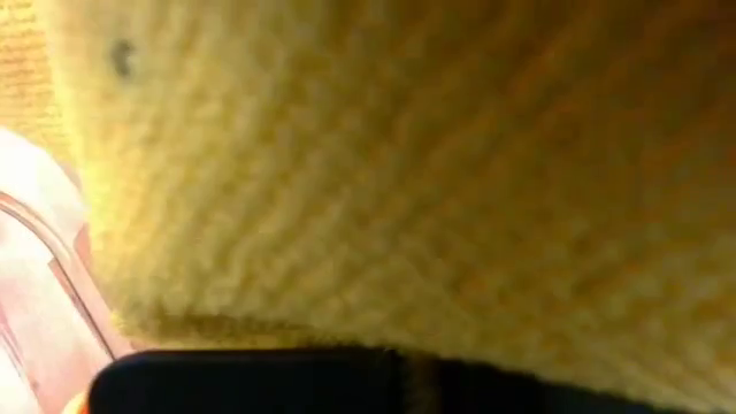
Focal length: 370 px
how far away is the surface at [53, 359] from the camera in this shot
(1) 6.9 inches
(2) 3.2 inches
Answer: 1
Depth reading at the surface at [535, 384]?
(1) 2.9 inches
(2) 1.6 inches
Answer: 2
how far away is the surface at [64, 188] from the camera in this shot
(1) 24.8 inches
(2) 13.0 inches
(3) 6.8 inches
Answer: 3
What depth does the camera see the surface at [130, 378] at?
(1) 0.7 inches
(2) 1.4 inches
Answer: 2
